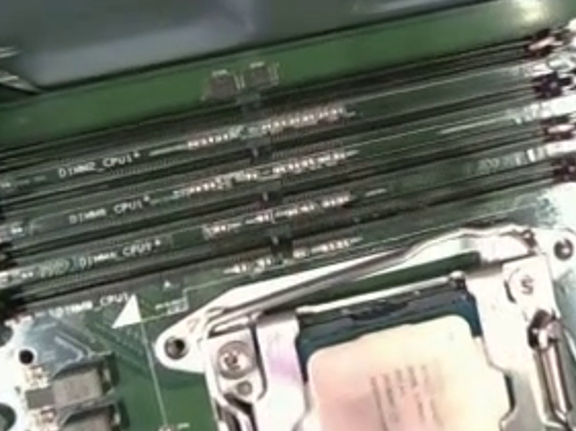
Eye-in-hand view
**Judge whether point (x=503, y=218) lies more than 26 centimetres away from the camera. Yes or no?**
no

**Give me the depth of the silvery cpu cover at (x=542, y=374).**
approx. 18.9 centimetres

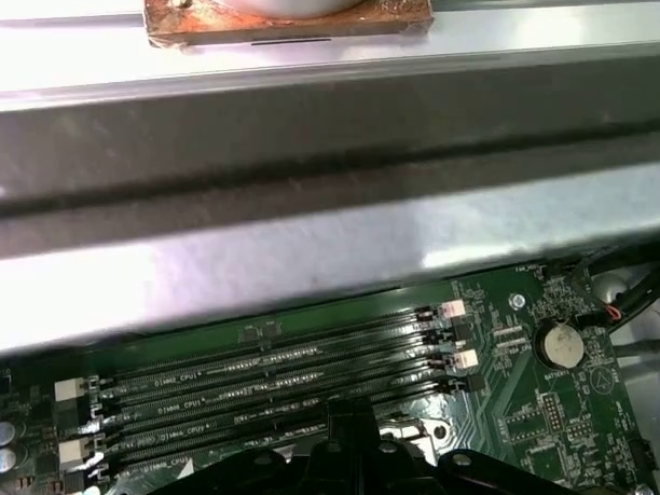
**Judge whether the grey case wall at (x=306, y=257) lies more than 1.6 centimetres away from the camera. Yes or no?**
yes

**Give me the depth of the coin battery at (x=562, y=343).**
approx. 19.3 centimetres

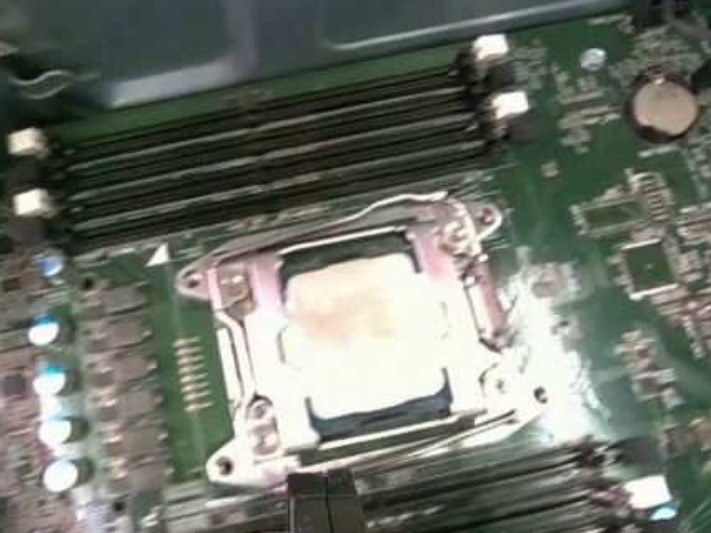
**Judge whether the cpu cover at (x=252, y=297) lies more than 50 centimetres away from the camera. Yes or no?**
no

**Give me the depth of the green motherboard at (x=655, y=252).**
approx. 21.6 centimetres

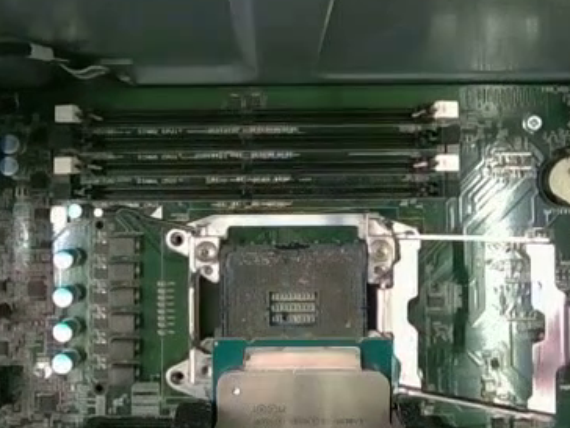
**Judge whether point (x=342, y=256) lies more than 10 centimetres away from the camera. Yes or no?**
yes

**Give me the depth of point (x=115, y=30).**
approx. 18.7 centimetres

